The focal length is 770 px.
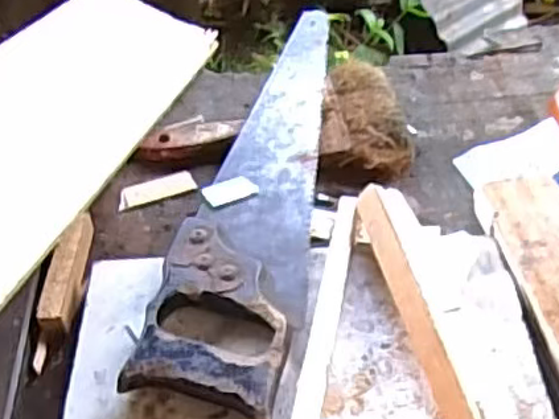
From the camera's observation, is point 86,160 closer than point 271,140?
Yes

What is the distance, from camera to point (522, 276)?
498mm

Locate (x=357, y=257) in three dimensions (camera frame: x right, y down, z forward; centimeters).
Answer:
(5.5, 3.3, 53.6)

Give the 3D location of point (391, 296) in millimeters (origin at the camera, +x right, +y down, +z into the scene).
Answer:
(73, 57, 494)

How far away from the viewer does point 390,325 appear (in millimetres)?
487

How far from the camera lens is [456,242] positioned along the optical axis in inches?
20.81

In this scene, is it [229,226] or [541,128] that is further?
[541,128]

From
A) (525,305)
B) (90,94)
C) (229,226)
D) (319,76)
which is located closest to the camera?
(525,305)

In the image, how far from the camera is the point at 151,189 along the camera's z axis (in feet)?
2.033

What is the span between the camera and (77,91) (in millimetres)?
606

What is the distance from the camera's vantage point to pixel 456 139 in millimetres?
655

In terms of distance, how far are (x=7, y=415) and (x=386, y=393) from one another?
0.219 m

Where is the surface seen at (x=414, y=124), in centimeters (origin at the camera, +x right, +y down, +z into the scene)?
(11.8, -7.4, 66.7)

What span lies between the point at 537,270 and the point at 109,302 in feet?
0.926

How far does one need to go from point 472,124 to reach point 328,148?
0.458ft

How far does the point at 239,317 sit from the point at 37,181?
157 mm

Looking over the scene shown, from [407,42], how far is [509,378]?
2.005m

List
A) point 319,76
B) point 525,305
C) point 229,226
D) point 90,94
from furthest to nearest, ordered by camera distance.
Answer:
point 319,76 → point 90,94 → point 229,226 → point 525,305

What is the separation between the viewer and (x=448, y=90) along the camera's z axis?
2.317 feet

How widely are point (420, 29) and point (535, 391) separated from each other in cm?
202.0

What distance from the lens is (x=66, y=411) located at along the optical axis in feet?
1.504

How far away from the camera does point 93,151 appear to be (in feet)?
1.827

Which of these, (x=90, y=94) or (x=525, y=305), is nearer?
(x=525, y=305)
